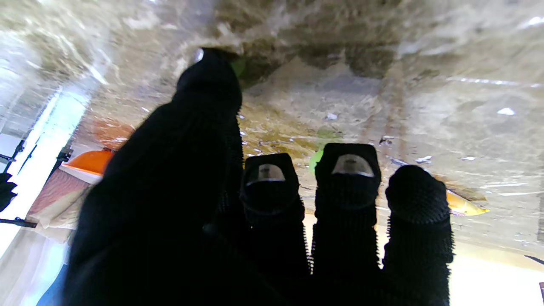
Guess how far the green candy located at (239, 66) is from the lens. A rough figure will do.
About 9 cm.
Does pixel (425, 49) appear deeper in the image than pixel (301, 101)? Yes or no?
No.
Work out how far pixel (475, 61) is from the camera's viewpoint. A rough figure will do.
About 6 cm.
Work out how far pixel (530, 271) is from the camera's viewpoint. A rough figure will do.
About 43 cm.
